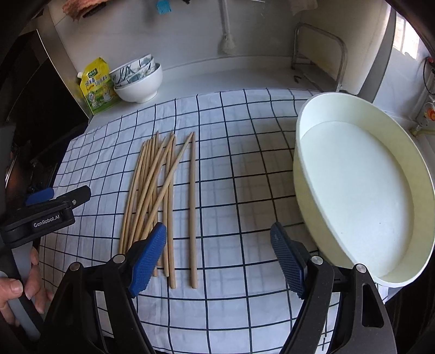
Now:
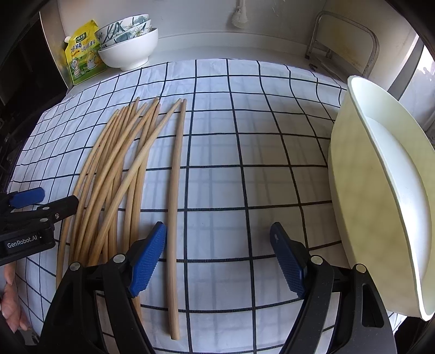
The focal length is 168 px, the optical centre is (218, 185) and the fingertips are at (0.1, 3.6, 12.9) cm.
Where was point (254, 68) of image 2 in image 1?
[242, 98]
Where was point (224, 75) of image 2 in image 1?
[219, 106]
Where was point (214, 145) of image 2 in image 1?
[216, 165]
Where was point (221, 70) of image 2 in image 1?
[217, 103]
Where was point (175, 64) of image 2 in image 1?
[181, 101]
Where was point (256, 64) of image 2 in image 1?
[243, 94]
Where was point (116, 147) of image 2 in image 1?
[151, 171]
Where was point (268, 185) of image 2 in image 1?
[251, 190]
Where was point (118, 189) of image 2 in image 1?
[157, 199]
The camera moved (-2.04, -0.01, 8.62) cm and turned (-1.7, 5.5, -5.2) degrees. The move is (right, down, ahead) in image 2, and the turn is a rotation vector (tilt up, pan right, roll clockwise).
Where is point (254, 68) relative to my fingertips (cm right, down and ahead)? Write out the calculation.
In image 1: (242, 98)
Lens distortion: too large to triangulate
Depth by eye ≈ 19.8 cm
Right of the camera ≈ 5.3 cm
Down from the camera ≈ -17.2 cm
From the fingertips = (right, down, depth) − fingertips = (5.3, -17.2, 19.8) − (0.1, 3.6, 12.9) = (5.2, -20.8, 6.9) cm
Between the fingers? no
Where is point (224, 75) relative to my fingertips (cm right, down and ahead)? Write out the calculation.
In image 1: (219, 106)
Lens distortion: too large to triangulate
Depth by eye ≈ 20.4 cm
Right of the camera ≈ 0.9 cm
Down from the camera ≈ -16.0 cm
From the fingertips = (right, down, depth) − fingertips = (0.9, -16.0, 20.4) − (0.1, 3.6, 12.9) = (0.8, -19.6, 7.5) cm
Between the fingers? no
